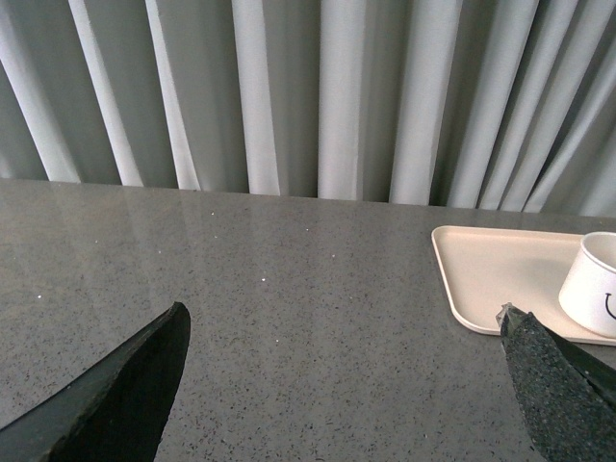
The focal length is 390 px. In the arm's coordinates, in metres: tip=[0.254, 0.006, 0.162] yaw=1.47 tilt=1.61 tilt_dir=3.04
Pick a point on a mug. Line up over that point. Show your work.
Mug: at (587, 297)
Going straight down, the gripper lands: below the image
Offset right in the image ≈ 0.290 m
Offset up in the image ≈ 0.242 m
Image right, in the arm's axes = (cos(yaw), sin(yaw)) = (cos(1.47), sin(1.47)) = (0.101, 0.995)
Image up, in the arm's axes = (-sin(yaw), cos(yaw)) = (-0.995, 0.101)
Move = offset right * image right + offset up * image up = 0.290 * (0.101, 0.995) + 0.242 * (-0.995, 0.101) = (-0.211, 0.313) m
New position = tip + move = (0.254, 0.006) + (-0.211, 0.313) = (0.043, 0.319) m
Length of the move = sqrt((-0.211)^2 + 0.313^2) = 0.377 m
Lined up already (within 0.02 m)? 0.377 >= 0.02, so no
